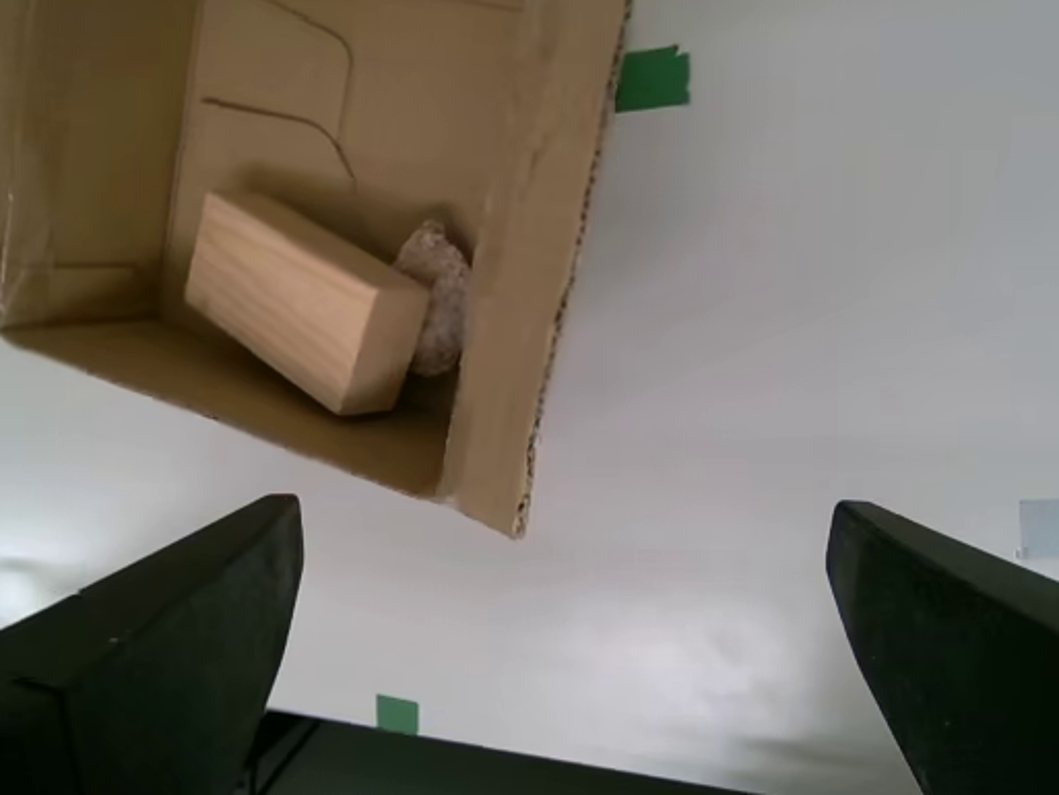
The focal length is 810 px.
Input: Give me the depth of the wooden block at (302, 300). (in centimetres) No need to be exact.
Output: The wooden block at (302, 300) sits about 35 centimetres away.
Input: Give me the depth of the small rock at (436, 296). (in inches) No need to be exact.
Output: 14 inches, roughly.
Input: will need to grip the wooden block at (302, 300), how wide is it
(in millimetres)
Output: Close to 66 millimetres.
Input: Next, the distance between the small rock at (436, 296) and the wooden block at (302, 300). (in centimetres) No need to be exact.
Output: About 6 centimetres, straight-line.
